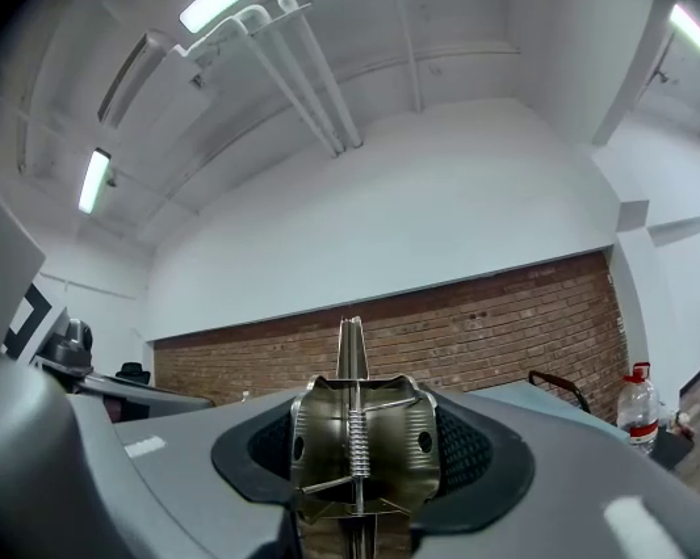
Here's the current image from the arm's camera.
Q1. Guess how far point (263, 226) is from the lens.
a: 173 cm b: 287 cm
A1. a

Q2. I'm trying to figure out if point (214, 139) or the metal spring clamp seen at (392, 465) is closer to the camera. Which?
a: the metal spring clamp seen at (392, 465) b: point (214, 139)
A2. a

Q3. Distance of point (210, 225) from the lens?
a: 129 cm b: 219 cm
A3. b

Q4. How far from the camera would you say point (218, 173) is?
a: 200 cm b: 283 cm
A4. a

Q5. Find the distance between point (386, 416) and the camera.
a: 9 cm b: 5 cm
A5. a

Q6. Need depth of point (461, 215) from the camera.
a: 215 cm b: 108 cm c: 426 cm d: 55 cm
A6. b

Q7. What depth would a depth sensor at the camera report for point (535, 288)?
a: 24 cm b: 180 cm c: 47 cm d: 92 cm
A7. d

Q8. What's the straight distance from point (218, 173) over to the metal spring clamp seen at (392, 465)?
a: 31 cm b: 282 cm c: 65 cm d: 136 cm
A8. b

